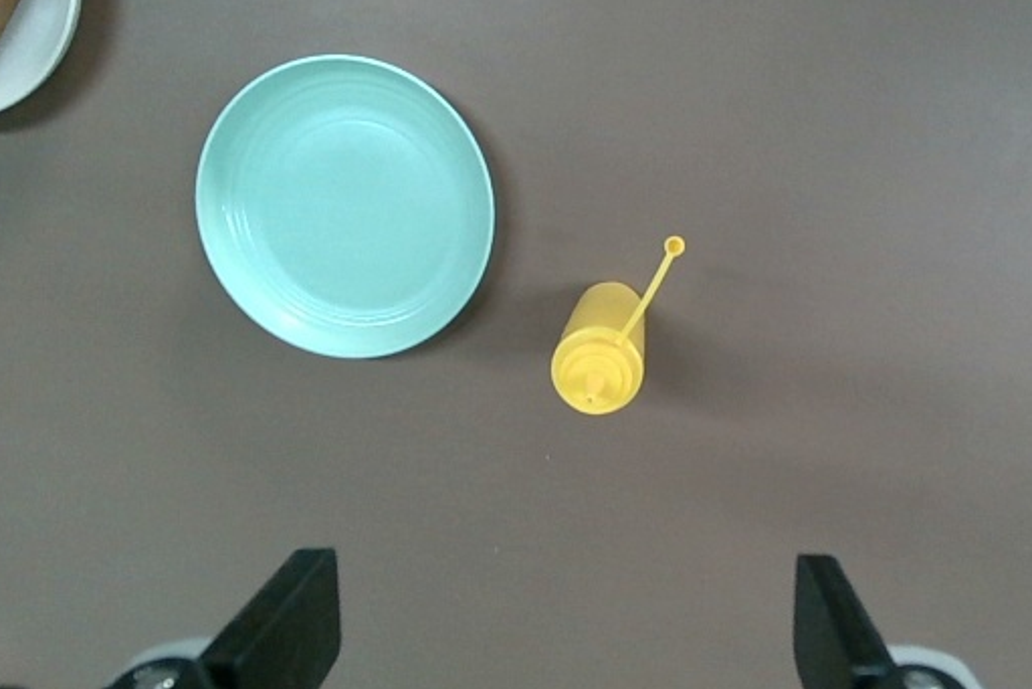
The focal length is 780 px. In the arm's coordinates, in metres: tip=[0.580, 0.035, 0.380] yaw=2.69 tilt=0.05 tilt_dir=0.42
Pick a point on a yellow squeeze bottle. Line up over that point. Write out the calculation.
Yellow squeeze bottle: pixel (604, 338)
Where the gripper would land: (614, 324)
Gap right in the image ≈ -0.005 m
Gap up in the image ≈ -0.004 m
Image right, in the arm's axes = (cos(yaw), sin(yaw)) = (cos(2.69), sin(2.69)) = (-0.900, 0.436)
Image up, in the arm's axes = (-sin(yaw), cos(yaw)) = (-0.436, -0.900)
Move = gap right × image right + gap up × image up = -0.005 × (-0.900, 0.436) + (-0.004) × (-0.436, -0.900) = (0.006, 0.001) m
Goal = tip + move = (0.580, 0.035) + (0.006, 0.001) = (0.586, 0.036) m
Length of the move = √(0.006² + 0.001²) = 0.006 m
Lined up to begin with (within 0.02 m)? 0.006 < 0.02, so yes
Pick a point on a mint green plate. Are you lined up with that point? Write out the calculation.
Mint green plate: pixel (344, 180)
Where the gripper would land: (614, 324)
Gap right in the image ≈ -0.186 m
Gap up in the image ≈ 0.076 m
Image right, in the arm's axes = (cos(yaw), sin(yaw)) = (cos(2.69), sin(2.69)) = (-0.900, 0.436)
Image up, in the arm's axes = (-sin(yaw), cos(yaw)) = (-0.436, -0.900)
Move = gap right × image right + gap up × image up = -0.186 × (-0.900, 0.436) + 0.076 × (-0.436, -0.900) = (0.134, -0.149) m
Goal = tip + move = (0.580, 0.035) + (0.134, -0.149) = (0.714, -0.114) m
Length of the move = √(0.134² + (-0.149)²) = 0.200 m
Lined up (within 0.02 m)? 0.200 ≥ 0.02, so no
